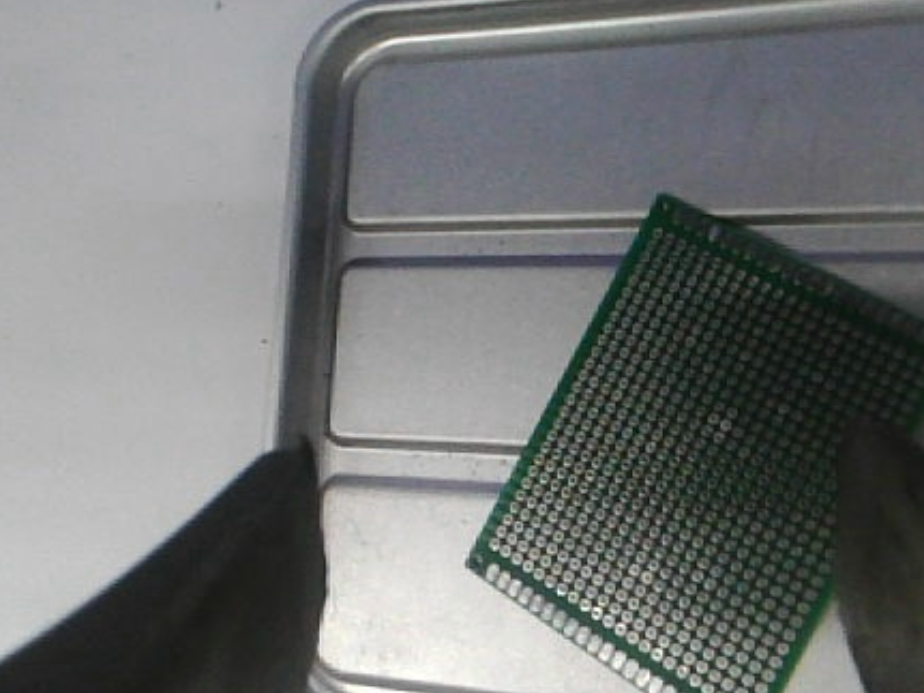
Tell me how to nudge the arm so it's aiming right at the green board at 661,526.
Right by 1.6cm, down by 4.8cm

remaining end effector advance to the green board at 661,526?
6.4cm

